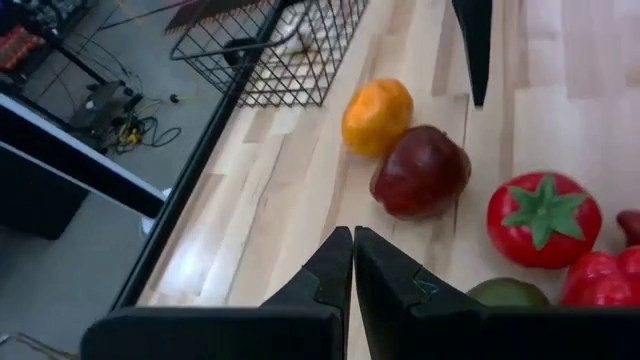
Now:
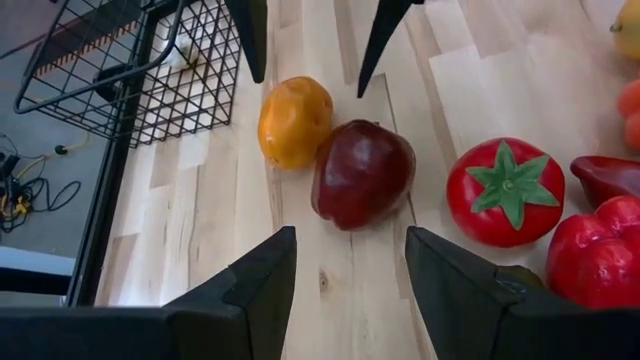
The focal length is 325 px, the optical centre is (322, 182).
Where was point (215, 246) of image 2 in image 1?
[281, 201]
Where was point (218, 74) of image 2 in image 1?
[324, 62]
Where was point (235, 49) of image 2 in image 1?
[343, 44]
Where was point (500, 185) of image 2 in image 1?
[535, 209]
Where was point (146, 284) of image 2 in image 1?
[219, 217]
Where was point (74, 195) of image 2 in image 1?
[173, 139]
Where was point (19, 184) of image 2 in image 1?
[137, 118]
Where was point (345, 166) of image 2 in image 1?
[406, 161]
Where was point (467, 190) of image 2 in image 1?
[504, 207]
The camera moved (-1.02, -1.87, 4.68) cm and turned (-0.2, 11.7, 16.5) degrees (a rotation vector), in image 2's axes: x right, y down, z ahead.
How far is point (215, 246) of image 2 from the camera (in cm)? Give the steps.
In image 1: (281, 201)
Lens distortion: small
Without the rotation = (281, 201) rotated by (0.2, -11.7, -16.5) degrees = (219, 222)
Disparity in y = 222 - 246 = -24 px
Pixels from centre = 222 - 182 = 40 px
Depth = (focal length × move down - pixels from centre × move ahead) / disparity = (325 × (-1.87) - 40 × 4.68) / (-24) = (-607.75 - 187.2) / (-24) = -794.95 / (-24) = 33.1 cm
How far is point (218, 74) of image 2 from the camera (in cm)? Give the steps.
In image 1: (324, 62)
Lens distortion: small
Without the rotation = (324, 62) rotated by (0.2, -11.7, -16.5) degrees = (222, 71)
Disparity in x = 222 - 218 = 4 px, too small to triangulate
Depth by eye ≈ 41.7 cm
